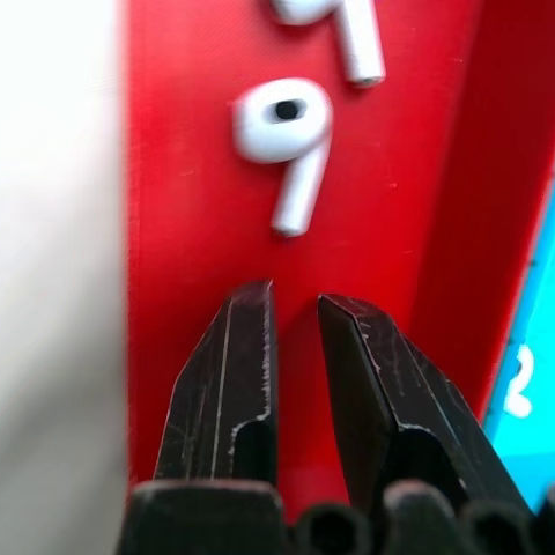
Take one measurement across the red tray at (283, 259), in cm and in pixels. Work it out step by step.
Actual size ≈ 7.9 cm
Opposite edges: (127, 259), (527, 259)
Size in pixels = 527 - 127 = 400 px
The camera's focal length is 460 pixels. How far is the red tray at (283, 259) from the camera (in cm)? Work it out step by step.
Distance from the camera = focal length × actual size / size in pixels = 460 × 7.9 / 400 = 9.1 cm
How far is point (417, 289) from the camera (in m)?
0.113
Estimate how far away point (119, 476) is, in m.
0.117
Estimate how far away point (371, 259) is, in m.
0.109
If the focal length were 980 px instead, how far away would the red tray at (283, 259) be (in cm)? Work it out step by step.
Distance from the camera = focal length × actual size / size in pixels = 980 × 7.9 / 400 = 19.4 cm
